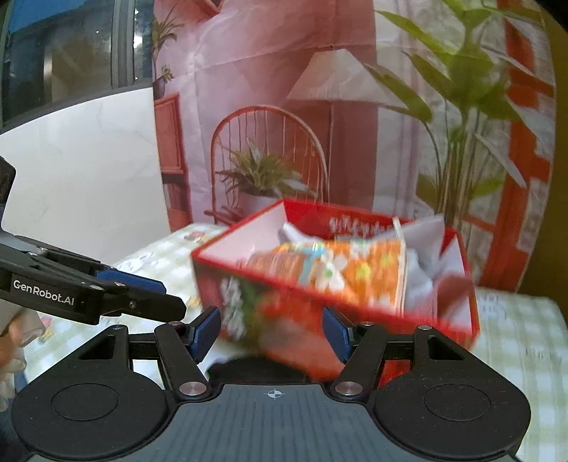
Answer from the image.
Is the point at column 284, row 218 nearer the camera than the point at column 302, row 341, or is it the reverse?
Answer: I'd say the point at column 302, row 341.
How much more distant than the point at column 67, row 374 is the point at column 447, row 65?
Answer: Close to 27.9 centimeters.
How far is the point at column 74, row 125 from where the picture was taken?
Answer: The depth is 85.1 centimeters.
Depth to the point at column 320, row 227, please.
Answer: The depth is 45.5 centimeters.
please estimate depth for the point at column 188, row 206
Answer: That's 100.6 centimeters.
